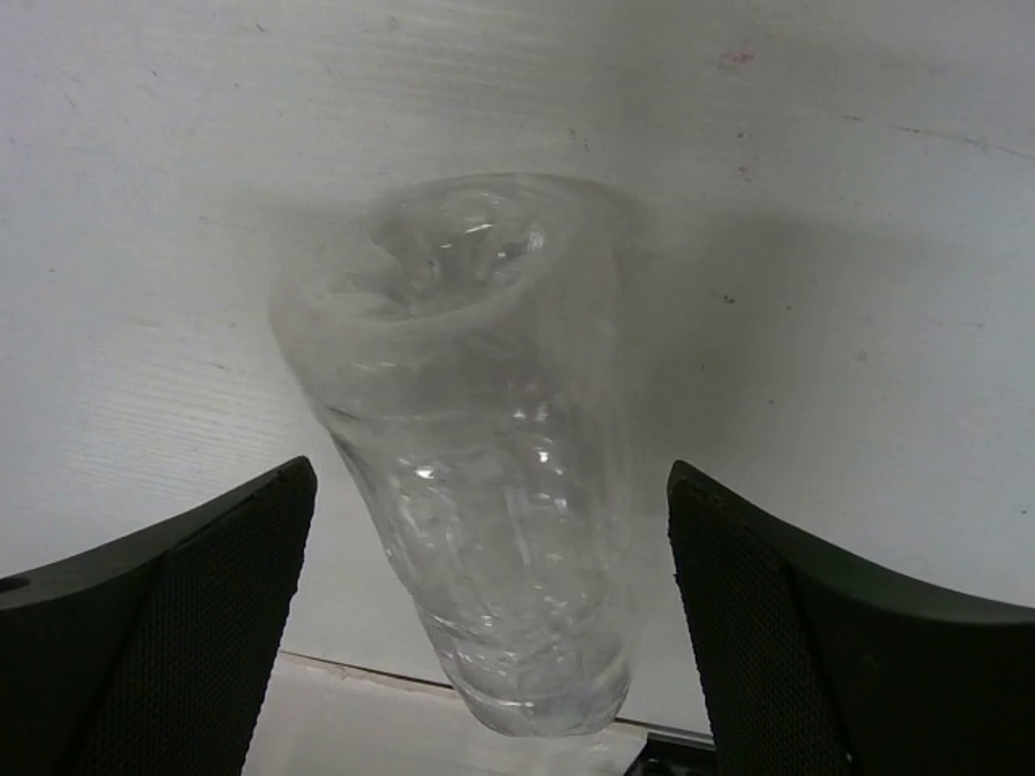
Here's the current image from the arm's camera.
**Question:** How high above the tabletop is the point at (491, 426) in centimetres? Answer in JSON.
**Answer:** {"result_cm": 2.6}

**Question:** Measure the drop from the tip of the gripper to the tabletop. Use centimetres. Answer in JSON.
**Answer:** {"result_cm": 3.6}

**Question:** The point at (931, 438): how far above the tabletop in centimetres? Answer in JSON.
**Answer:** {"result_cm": 0.0}

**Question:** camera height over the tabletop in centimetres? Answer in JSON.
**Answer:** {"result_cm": 13.2}

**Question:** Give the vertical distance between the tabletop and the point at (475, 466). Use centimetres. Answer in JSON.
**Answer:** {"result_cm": 2.9}

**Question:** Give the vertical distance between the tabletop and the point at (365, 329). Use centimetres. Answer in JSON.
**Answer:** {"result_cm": 2.0}

